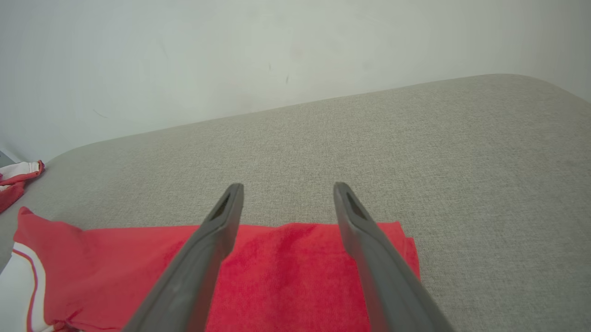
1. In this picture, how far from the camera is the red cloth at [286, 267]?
Its depth is about 0.166 m.
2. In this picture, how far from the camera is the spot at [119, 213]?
Its depth is about 0.258 m.
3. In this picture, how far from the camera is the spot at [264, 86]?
Its depth is about 0.533 m.
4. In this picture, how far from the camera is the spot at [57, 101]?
Its depth is about 0.614 m.
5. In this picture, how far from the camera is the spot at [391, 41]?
Its depth is about 0.448 m.
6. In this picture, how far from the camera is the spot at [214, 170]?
Its depth is about 0.278 m.
